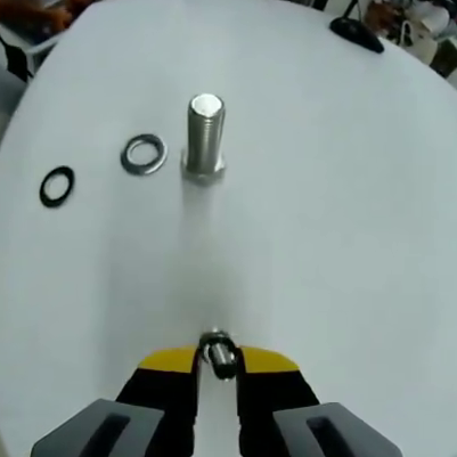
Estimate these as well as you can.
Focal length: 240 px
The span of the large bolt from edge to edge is 1.8 centimeters.
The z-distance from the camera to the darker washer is 15.6 centimeters.
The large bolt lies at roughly 11.6 centimeters from the camera.
